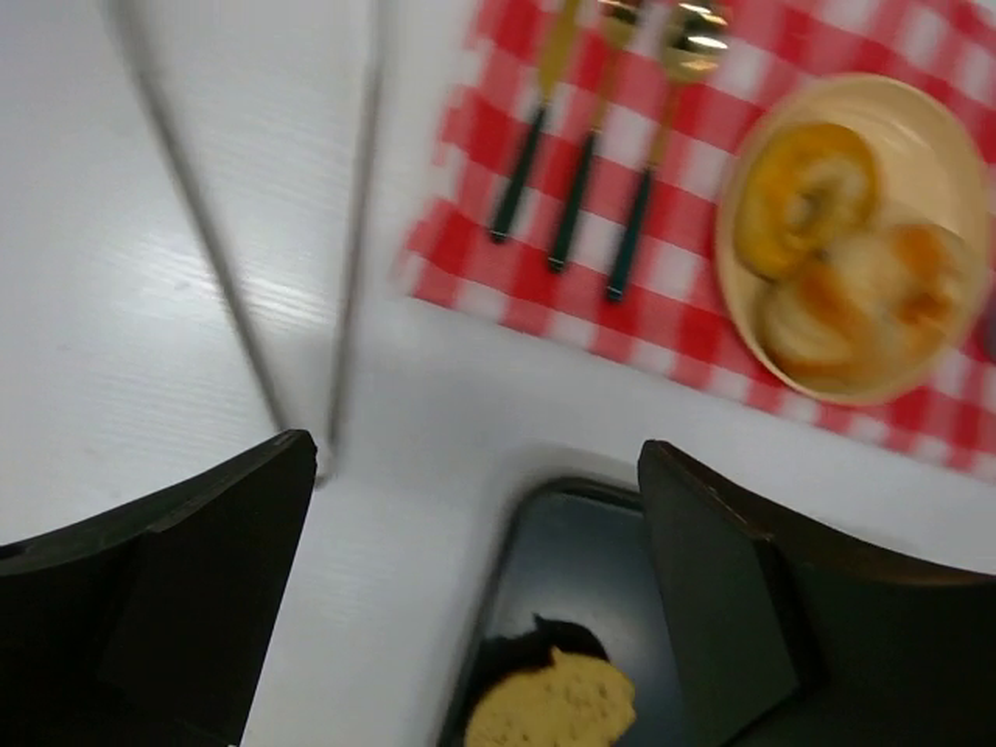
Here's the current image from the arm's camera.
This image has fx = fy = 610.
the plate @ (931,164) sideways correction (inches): right: 11
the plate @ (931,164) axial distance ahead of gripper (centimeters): 27
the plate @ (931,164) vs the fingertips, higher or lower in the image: higher
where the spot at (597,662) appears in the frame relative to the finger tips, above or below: below
